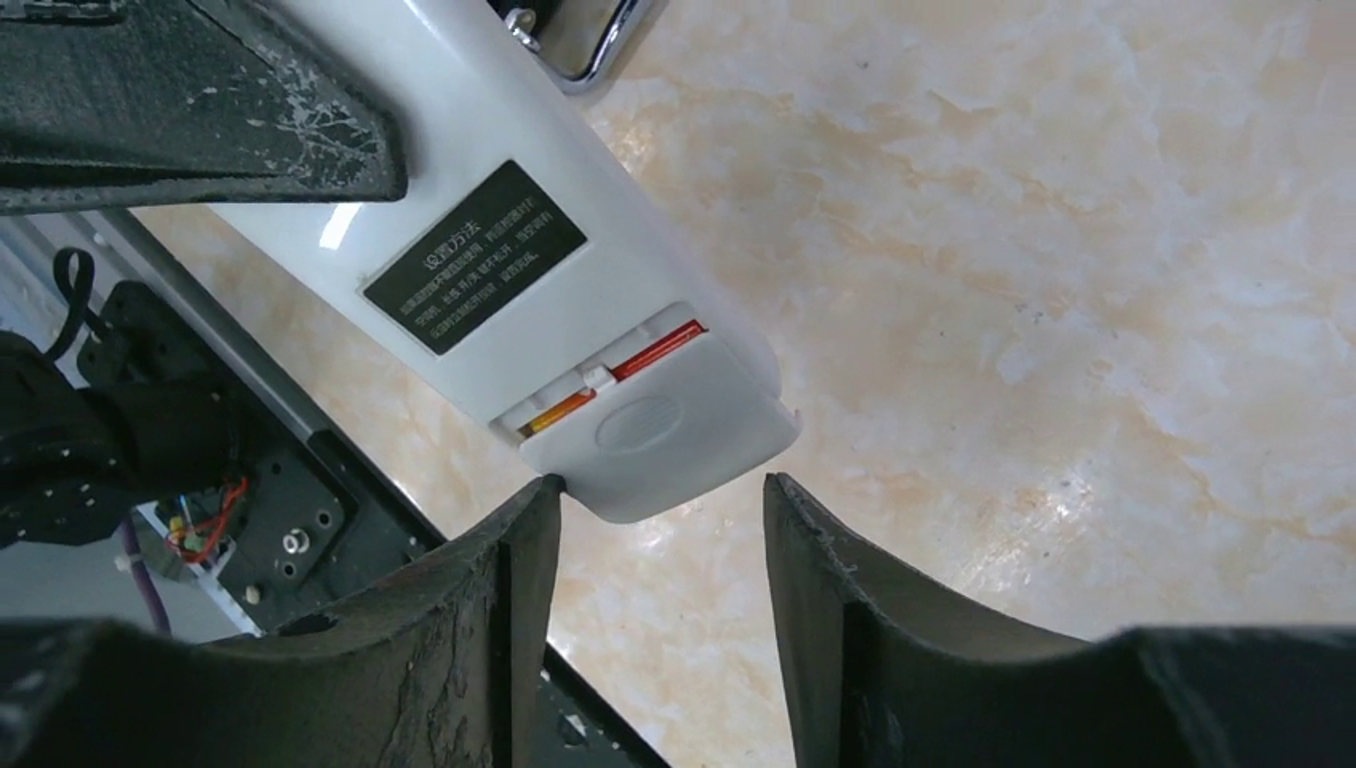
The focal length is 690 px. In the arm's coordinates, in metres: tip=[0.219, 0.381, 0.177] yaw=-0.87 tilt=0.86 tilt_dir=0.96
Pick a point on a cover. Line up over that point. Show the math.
Cover: at (678, 424)
Going straight down, the gripper lands at: (660, 484)
Gap right in the picture ≈ 0.009 m
Gap up in the picture ≈ 0.015 m
Picture right, in the arm's axes = (cos(yaw), sin(yaw)) = (cos(-0.87), sin(-0.87)) = (0.645, -0.764)
Picture up, in the arm's axes = (-sin(yaw), cos(yaw)) = (0.764, 0.645)
Move = gap right * picture right + gap up * picture up = 0.009 * (0.645, -0.764) + 0.015 * (0.764, 0.645) = (0.017, 0.003) m
New position = tip + move = (0.219, 0.381) + (0.017, 0.003) = (0.236, 0.384) m
Length of the move = sqrt(0.017^2 + 0.003^2) = 0.017 m
Lined up before moving (within 0.02 m)? 0.017 < 0.02, so yes
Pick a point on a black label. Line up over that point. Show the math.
Black label: at (477, 255)
Going straight down, the gripper lands at: (660, 484)
Gap right in the picture ≈ -0.017 m
Gap up in the picture ≈ 0.043 m
Picture right, in the arm's axes = (cos(yaw), sin(yaw)) = (cos(-0.87), sin(-0.87)) = (0.645, -0.764)
Picture up, in the arm's axes = (-sin(yaw), cos(yaw)) = (0.764, 0.645)
Move = gap right * picture right + gap up * picture up = -0.017 * (0.645, -0.764) + 0.043 * (0.764, 0.645) = (0.022, 0.041) m
New position = tip + move = (0.219, 0.381) + (0.022, 0.041) = (0.241, 0.422) m
Length of the move = sqrt(0.022^2 + 0.041^2) = 0.047 m
Lined up before moving (within 0.02 m)? 0.047 >= 0.02, so no
